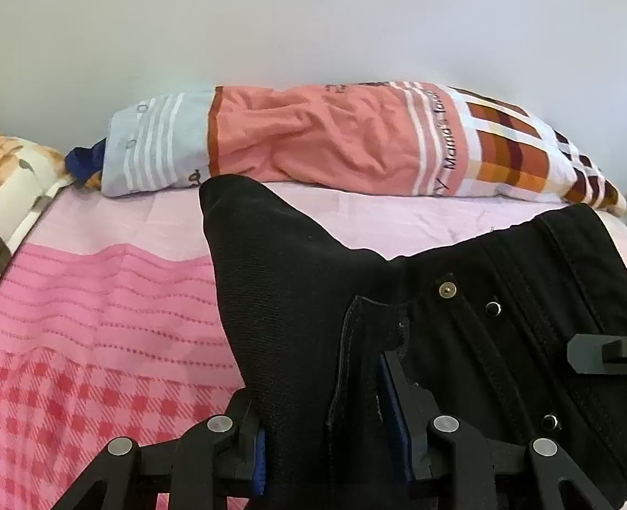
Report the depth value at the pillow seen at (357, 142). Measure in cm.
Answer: 41.5
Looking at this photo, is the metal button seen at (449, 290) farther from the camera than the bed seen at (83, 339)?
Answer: no
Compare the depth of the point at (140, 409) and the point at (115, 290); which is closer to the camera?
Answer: point at (140, 409)
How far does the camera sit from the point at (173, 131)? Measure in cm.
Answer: 37.1
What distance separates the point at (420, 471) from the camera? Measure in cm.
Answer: 6.1
